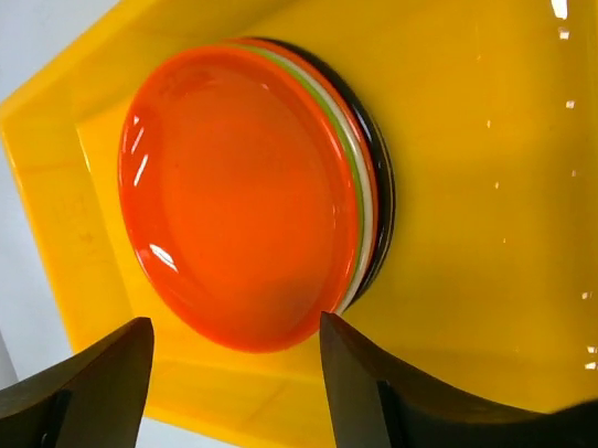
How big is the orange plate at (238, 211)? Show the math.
Physical size ≈ 14.9 cm
Edge pixels: (219, 45), (257, 350)
Apparent size = sqrt((257 - 219)^2 + (350 - 45)^2) = 307 px
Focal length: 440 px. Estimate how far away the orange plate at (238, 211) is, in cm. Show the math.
Distance = focal length * physical size / apparent size = 440 * 14.9 / 307 = 21.4 cm
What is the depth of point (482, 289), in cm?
19.9
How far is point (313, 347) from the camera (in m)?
0.274
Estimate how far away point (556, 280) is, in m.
0.179
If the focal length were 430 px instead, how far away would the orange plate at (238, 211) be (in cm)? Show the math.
Distance = focal length * physical size / apparent size = 430 * 14.9 / 307 = 20.9 cm
